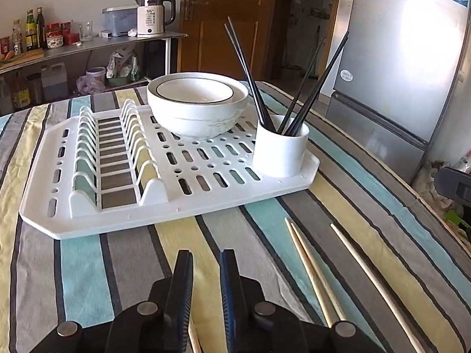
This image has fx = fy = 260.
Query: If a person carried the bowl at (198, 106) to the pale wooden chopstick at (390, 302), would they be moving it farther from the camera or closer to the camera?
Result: Closer.
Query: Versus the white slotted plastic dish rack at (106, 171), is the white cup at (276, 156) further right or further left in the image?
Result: Right.
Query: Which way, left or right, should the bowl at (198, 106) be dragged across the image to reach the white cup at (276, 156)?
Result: Right.
